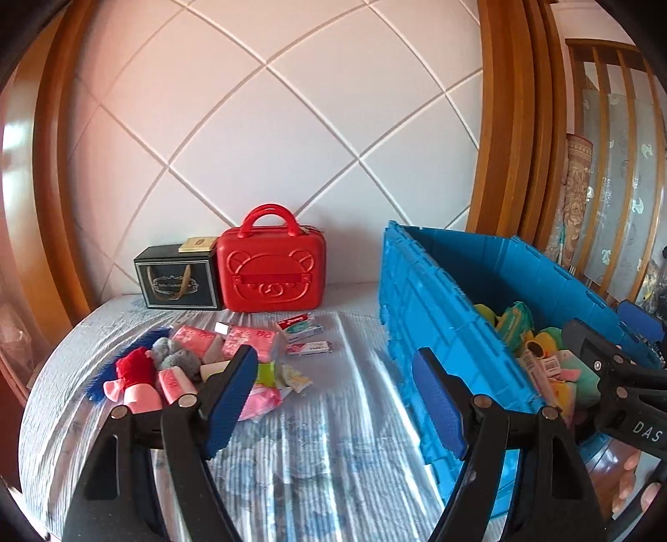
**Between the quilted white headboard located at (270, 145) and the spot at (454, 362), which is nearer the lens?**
The spot at (454, 362).

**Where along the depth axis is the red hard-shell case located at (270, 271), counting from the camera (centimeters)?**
64.9 centimeters.

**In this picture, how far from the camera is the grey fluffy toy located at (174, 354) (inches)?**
17.7 inches.

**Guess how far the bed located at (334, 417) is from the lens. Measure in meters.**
0.447 meters.

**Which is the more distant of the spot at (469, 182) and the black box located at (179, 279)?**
The spot at (469, 182).

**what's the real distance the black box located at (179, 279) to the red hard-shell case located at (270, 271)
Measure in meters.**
0.286 meters.

